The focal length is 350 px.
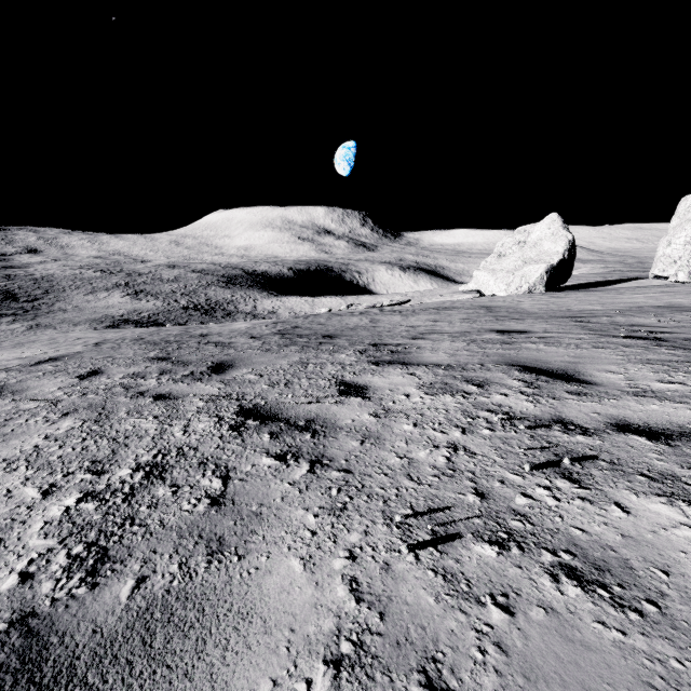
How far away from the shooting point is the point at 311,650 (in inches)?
40.8

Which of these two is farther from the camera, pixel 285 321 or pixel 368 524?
pixel 285 321

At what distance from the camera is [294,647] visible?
1048 mm

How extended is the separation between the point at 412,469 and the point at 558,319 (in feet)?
28.7

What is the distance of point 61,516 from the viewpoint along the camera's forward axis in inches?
67.9

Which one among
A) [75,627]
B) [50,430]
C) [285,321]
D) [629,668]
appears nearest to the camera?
[629,668]

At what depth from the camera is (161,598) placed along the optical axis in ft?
4.05

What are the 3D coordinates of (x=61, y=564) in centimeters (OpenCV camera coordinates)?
(-117, 90, 142)

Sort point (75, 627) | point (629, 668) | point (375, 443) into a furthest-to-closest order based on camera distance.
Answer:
point (375, 443) > point (75, 627) > point (629, 668)

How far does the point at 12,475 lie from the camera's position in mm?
2162

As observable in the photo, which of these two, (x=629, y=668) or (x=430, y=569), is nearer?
(x=629, y=668)

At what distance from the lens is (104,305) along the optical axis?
56.4 m

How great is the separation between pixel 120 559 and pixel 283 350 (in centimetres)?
484

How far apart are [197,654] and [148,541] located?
0.65m

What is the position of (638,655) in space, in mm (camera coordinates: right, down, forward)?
(836, 885, 985)

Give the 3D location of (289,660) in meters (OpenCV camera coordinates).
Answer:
(-0.16, 0.92, 1.01)

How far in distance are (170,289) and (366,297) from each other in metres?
42.6

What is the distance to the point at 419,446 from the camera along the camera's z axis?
2.31 m

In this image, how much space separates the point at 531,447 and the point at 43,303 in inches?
2859

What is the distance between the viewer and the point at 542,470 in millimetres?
1915

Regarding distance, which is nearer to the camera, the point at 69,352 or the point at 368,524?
the point at 368,524

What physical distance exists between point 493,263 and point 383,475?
89.1ft

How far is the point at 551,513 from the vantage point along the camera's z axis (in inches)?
62.5
